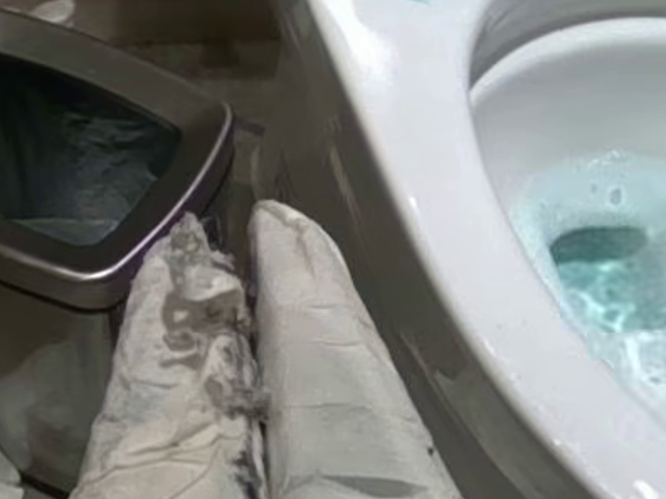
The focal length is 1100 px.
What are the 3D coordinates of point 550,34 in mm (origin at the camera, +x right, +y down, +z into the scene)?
(125, -127, 684)

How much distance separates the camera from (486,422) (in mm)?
437

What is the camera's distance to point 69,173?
75.9 cm

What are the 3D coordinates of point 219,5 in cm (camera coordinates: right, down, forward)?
(-12.3, -25.8, 116.3)

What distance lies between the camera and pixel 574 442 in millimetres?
412

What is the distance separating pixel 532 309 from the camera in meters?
0.449

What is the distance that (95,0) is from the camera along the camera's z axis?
1123 mm

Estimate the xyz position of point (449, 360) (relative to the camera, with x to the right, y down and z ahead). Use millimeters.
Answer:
(45, 45, 448)

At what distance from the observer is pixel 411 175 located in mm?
484

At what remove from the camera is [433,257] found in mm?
456

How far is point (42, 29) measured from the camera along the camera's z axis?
731 millimetres

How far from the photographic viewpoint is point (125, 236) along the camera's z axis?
60.9cm
